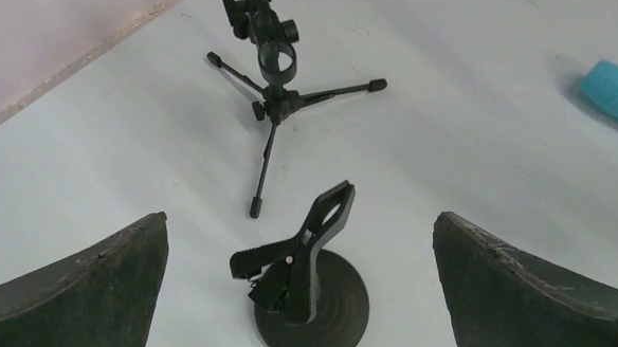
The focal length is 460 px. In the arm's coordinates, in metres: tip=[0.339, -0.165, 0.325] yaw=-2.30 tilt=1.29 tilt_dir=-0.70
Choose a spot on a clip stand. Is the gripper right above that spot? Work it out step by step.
Clip stand: pixel (309, 297)
Going straight down, the gripper lands at: (316, 274)
Offset right in the image ≈ -0.003 m
Offset up in the image ≈ -0.011 m
Image right, in the arm's axes = (cos(yaw), sin(yaw)) = (cos(-2.30), sin(-2.30)) = (-0.666, -0.746)
Image up, in the arm's axes = (-sin(yaw), cos(yaw)) = (0.746, -0.666)
Move = offset right × image right + offset up × image up = -0.003 × (-0.666, -0.746) + (-0.011) × (0.746, -0.666) = (-0.006, 0.010) m
New position = tip + move = (0.339, -0.165) + (-0.006, 0.010) = (0.333, -0.155) m
Distance to move = √((-0.006)² + 0.010²) = 0.012 m
Lined up (within 0.02 m)? 0.012 < 0.02, so yes
